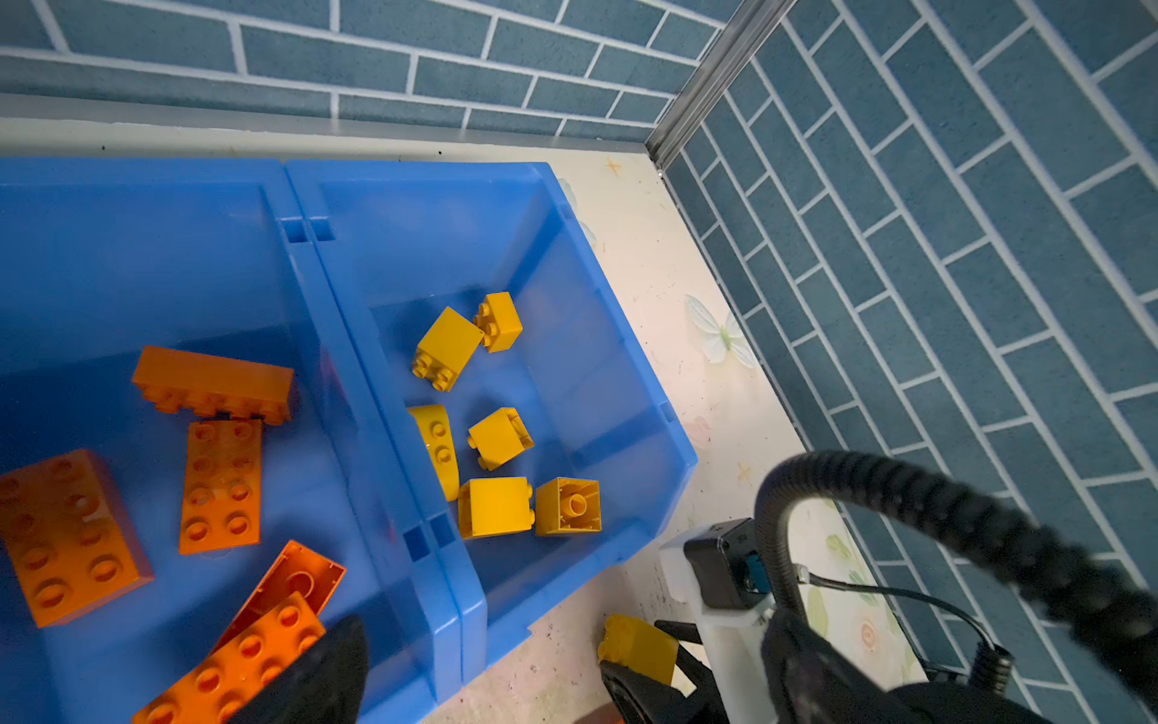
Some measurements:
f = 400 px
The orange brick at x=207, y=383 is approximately 3cm in width.
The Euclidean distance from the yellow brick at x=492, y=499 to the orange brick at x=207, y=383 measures 16cm.
